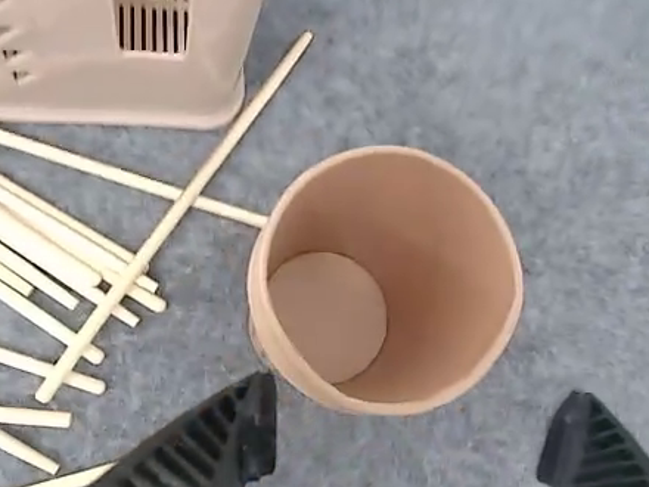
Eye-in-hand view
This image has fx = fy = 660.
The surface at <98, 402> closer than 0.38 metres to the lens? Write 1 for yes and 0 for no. 1
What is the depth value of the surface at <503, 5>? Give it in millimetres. 347 millimetres
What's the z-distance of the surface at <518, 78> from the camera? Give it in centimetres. 33.9 centimetres
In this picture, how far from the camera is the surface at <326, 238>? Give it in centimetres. 26.0 centimetres
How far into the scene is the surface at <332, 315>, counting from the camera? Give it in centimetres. 27.6 centimetres
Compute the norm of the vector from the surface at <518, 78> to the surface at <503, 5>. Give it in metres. 0.040 metres
